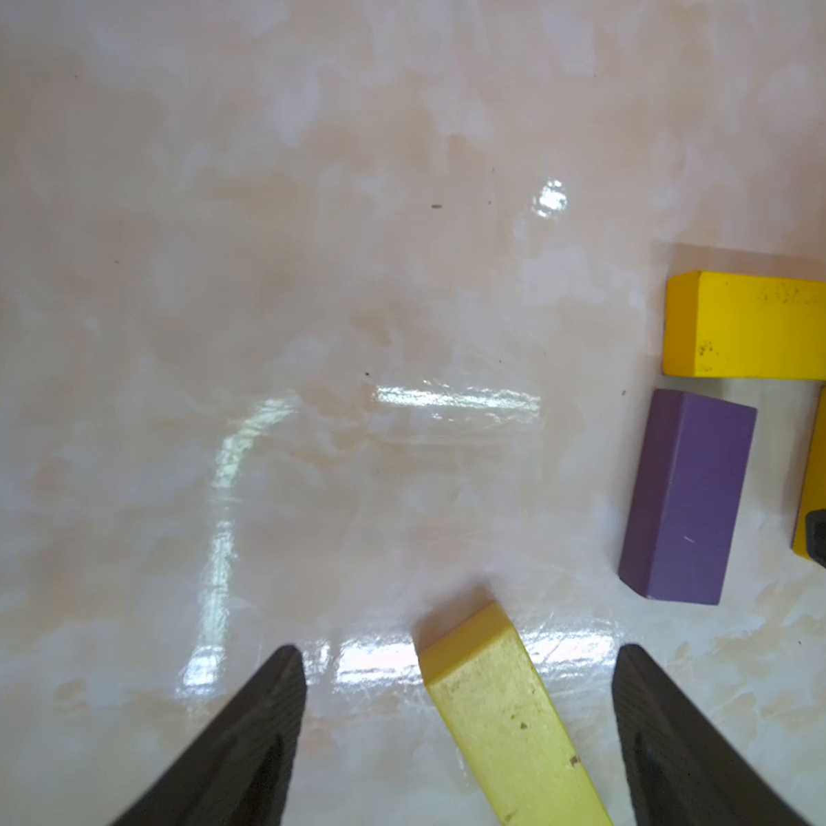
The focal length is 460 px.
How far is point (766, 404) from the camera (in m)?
0.163
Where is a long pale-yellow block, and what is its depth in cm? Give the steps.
Pixel: (504, 714)
Edge pixels: (460, 750), (552, 704)
Span in the image = sqrt((552 - 460)^2 + (750 - 704)^2) = 103 px
Actual span: about 2.8 cm
Depth = focal length * actual span / span in the image = 460 * 2.8 / 103 = 12.5 cm
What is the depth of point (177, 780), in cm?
6.2
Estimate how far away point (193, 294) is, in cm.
11.6
